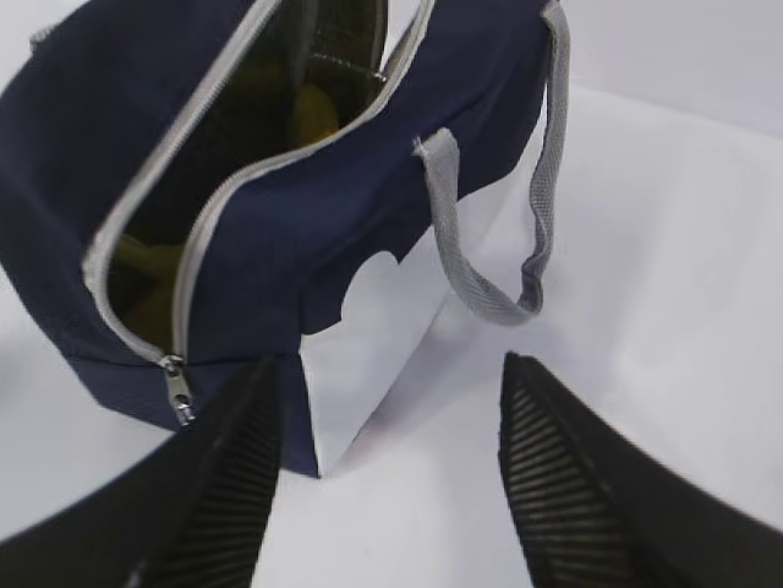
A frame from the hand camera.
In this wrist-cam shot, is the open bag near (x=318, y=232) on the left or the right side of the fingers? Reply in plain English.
Relative to my fingers, the open bag near (x=318, y=232) is on my left.
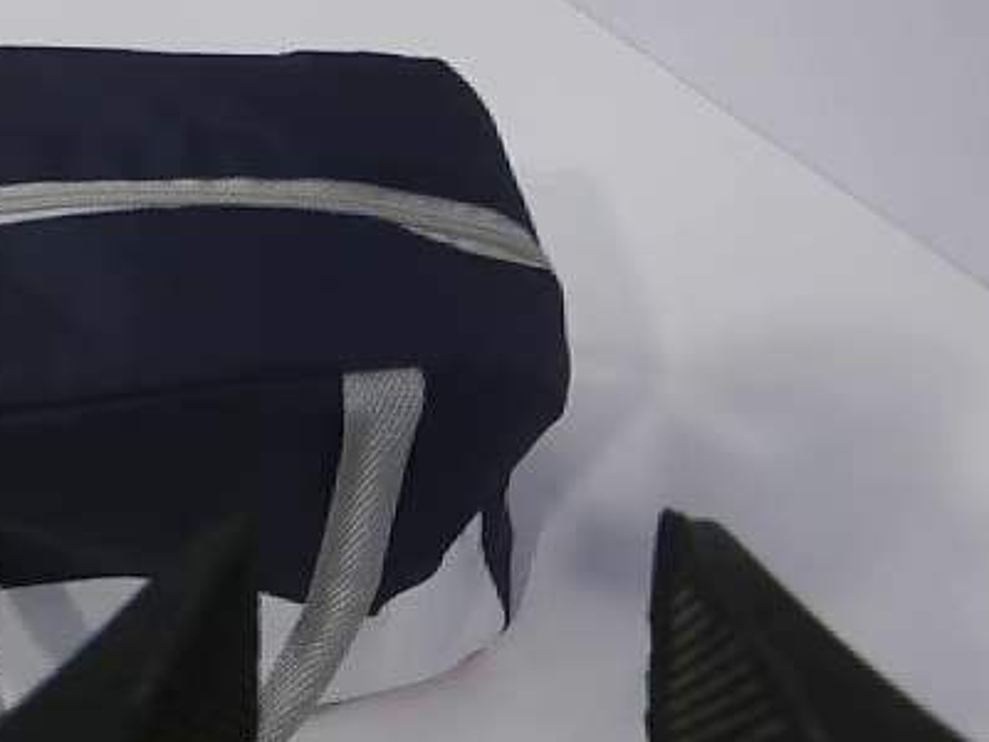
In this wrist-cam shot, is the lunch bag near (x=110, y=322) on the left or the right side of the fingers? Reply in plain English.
Relative to my fingers, the lunch bag near (x=110, y=322) is on my left.
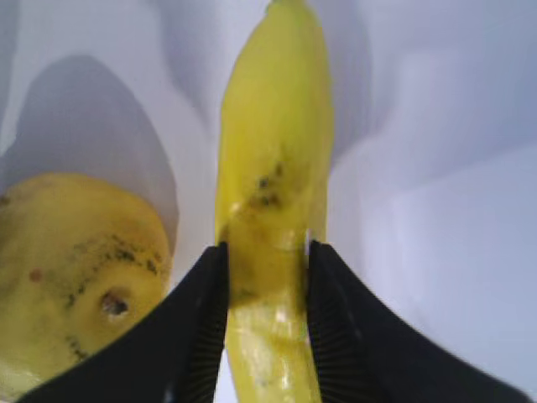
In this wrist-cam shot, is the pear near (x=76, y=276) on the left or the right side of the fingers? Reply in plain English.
Relative to my fingers, the pear near (x=76, y=276) is on my left.
